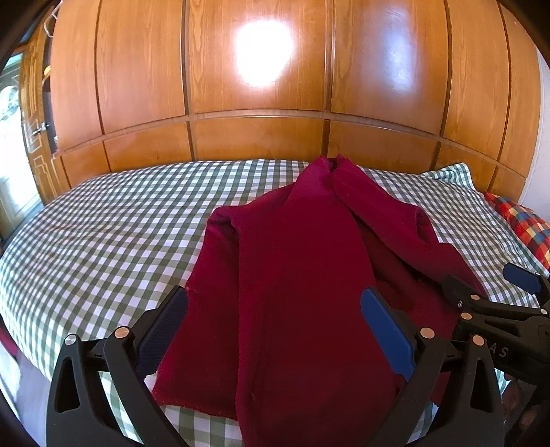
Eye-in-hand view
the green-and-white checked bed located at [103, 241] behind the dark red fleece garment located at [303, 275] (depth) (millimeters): 90
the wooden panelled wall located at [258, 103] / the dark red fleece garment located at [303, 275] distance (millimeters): 499
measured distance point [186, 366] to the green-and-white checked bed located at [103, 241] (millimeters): 291
